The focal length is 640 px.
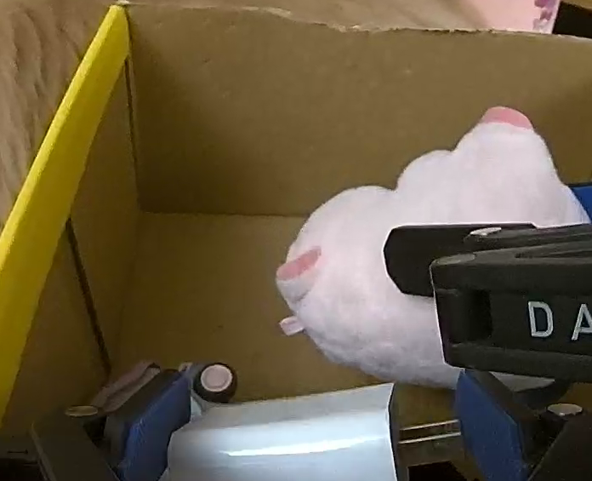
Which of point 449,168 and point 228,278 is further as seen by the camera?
point 228,278

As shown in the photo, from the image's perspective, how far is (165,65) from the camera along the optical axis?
0.841ft

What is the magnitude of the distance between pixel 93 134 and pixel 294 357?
123mm

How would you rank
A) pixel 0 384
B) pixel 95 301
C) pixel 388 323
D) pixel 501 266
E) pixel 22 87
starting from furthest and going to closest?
pixel 22 87 > pixel 95 301 > pixel 388 323 > pixel 0 384 > pixel 501 266

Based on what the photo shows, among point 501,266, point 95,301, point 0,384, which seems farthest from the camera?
point 95,301

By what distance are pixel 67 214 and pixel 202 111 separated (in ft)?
0.35

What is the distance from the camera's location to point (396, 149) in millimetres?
289

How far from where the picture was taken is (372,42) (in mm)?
252

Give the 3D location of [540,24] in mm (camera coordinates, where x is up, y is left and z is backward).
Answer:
(154, -173, -410)

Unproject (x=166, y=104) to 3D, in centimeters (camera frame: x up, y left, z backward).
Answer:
(5.9, 5.7, -27.0)

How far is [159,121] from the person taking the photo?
0.28 metres

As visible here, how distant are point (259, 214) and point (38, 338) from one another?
172 millimetres

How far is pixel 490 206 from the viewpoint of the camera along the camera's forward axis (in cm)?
16.9

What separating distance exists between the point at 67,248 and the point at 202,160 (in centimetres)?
11.1

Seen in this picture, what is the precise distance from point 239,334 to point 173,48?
12.5cm

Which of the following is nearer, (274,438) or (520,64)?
(274,438)

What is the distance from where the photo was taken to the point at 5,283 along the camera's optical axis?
0.14 meters

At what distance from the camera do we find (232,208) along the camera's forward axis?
0.32m

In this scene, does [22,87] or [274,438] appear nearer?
[274,438]

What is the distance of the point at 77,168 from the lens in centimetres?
19.3

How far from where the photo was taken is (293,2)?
325 mm

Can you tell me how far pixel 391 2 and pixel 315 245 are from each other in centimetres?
20.8

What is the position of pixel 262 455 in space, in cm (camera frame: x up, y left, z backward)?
(-4.2, 0.7, -12.0)
